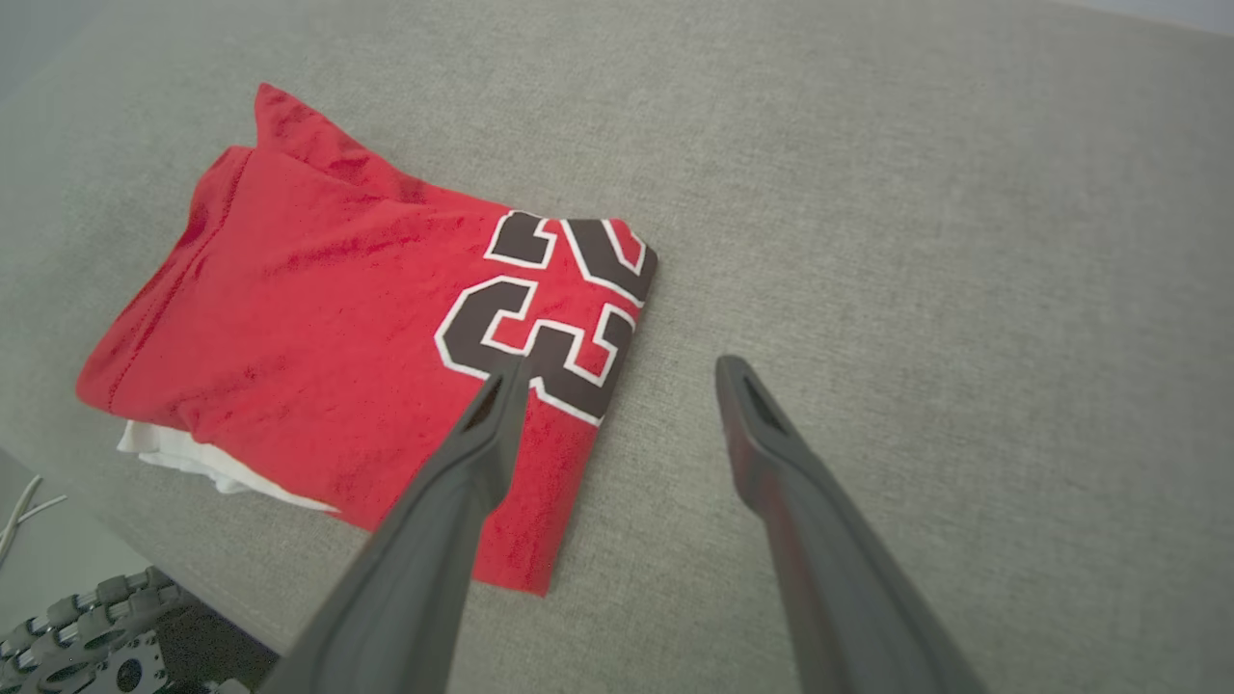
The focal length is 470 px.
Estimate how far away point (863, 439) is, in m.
0.178
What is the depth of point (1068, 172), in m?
0.218
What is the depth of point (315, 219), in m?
0.202
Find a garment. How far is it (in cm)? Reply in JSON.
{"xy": [318, 327], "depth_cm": 18.3}
